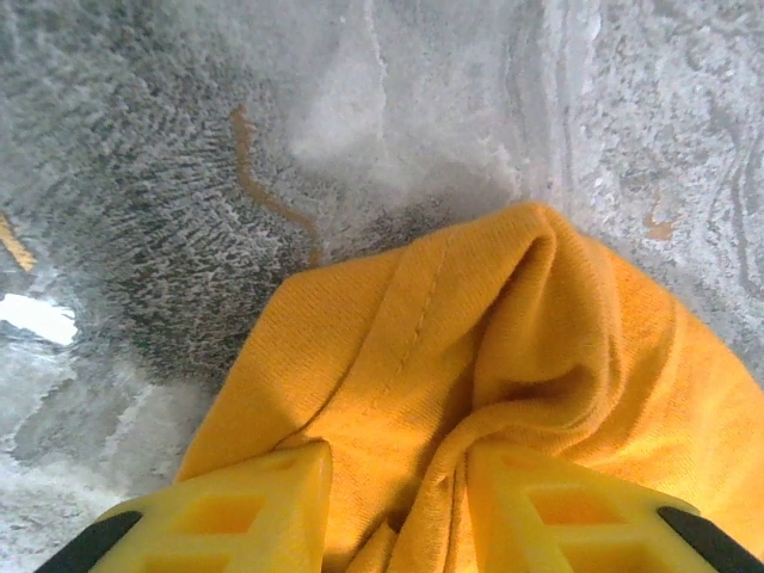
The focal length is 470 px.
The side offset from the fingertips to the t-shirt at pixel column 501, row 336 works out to 1.7 centimetres right.
